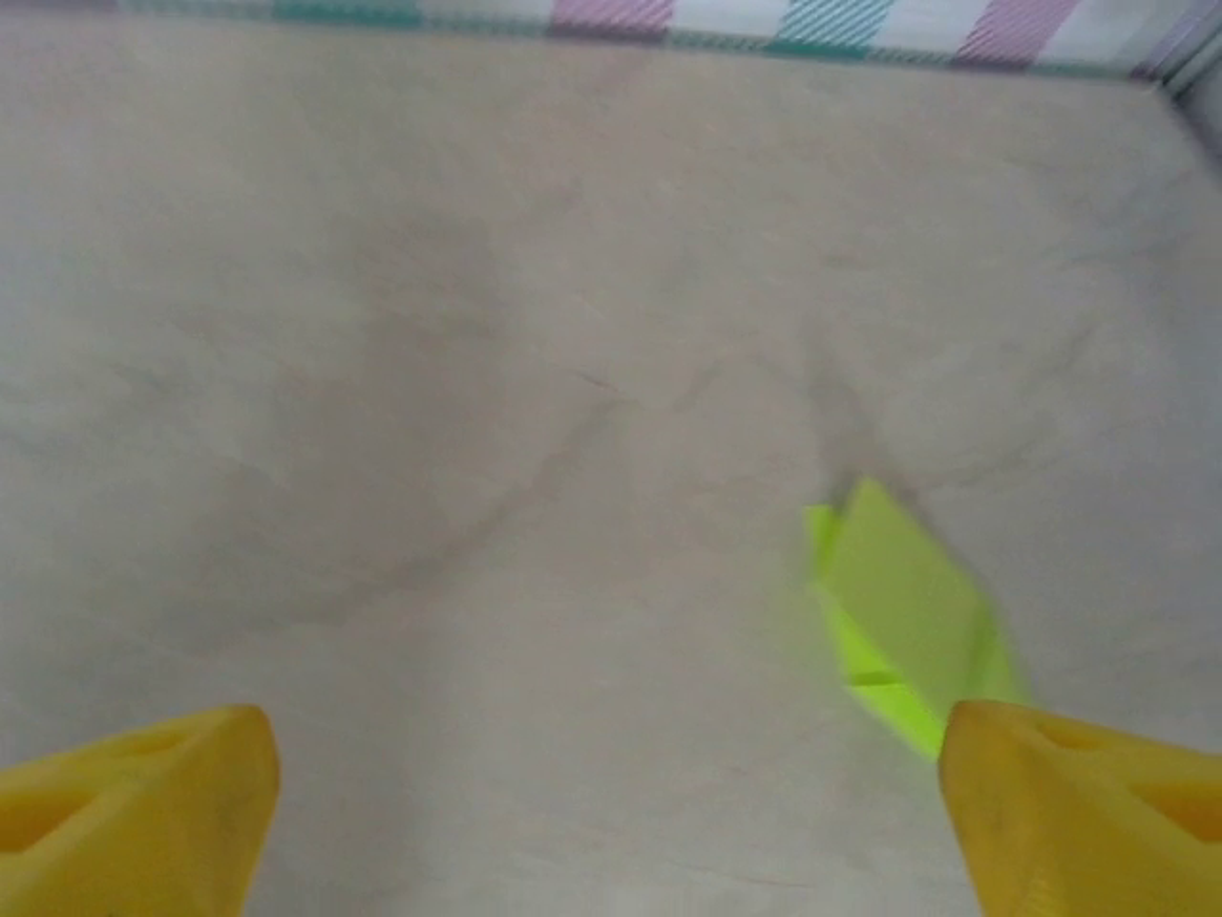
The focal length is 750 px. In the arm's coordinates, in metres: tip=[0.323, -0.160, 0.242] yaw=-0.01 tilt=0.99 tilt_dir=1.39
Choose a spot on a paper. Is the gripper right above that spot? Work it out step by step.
Paper: pixel (907, 612)
Where the gripper would land: (459, 834)
Gap right in the image ~ 0.195 m
Gap up in the image ~ 0.092 m
Image right, in the arm's axes = (cos(yaw), sin(yaw)) = (cos(-0.01), sin(-0.01)) = (1.000, -0.010)
Image up, in the arm's axes = (-sin(yaw), cos(yaw)) = (0.010, 1.000)
Move = gap right * image right + gap up * image up = 0.195 * (1.000, -0.010) + 0.092 * (0.010, 1.000) = (0.196, 0.090) m
New position = tip + move = (0.323, -0.160) + (0.196, 0.090) = (0.519, -0.070) m
Distance to move = sqrt(0.196**2 + 0.090**2) = 0.216 m
Lined up (within 0.02 m)? 0.216 >= 0.02, so no
